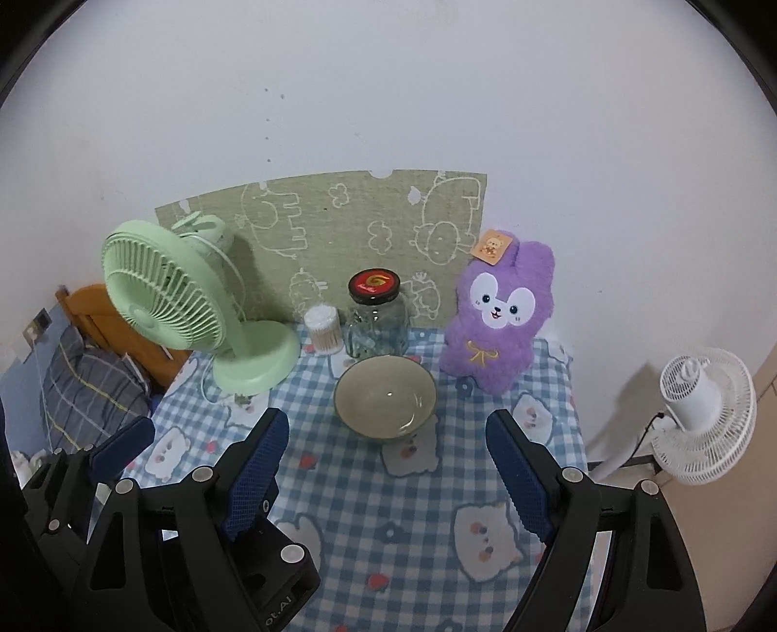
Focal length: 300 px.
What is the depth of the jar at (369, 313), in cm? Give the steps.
Actual span ≈ 8.6 cm
Edge pixels: (348, 313), (408, 315)
Span in the image = √((408 - 348)² + (315 - 313)²) = 60 px
Depth = focal length · actual span / span in the image = 300 · 8.6 / 60 = 43.0 cm
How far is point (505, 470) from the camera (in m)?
0.095
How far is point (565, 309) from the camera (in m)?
0.449
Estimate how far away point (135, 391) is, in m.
0.723
